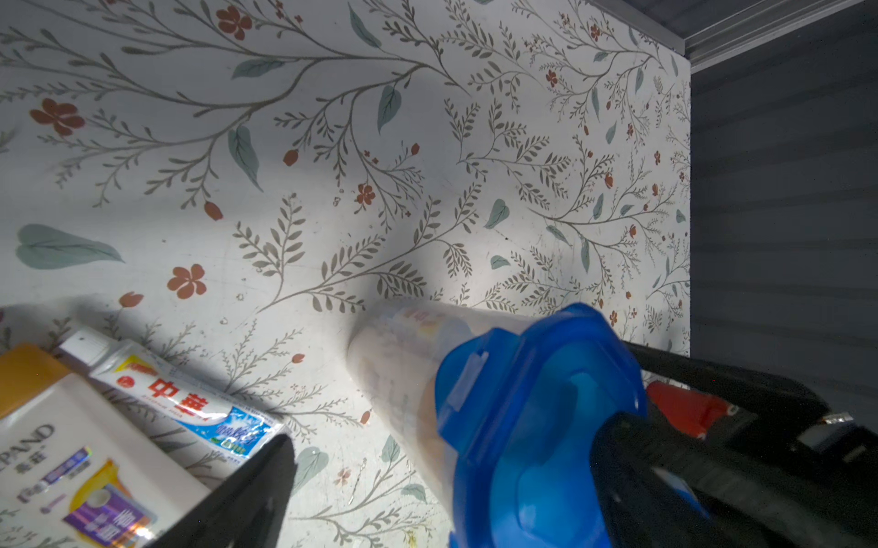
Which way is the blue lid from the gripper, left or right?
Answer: right
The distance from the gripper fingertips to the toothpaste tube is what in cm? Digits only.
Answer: 13.2
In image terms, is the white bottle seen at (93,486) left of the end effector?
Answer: Yep
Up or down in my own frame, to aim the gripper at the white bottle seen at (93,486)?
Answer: down
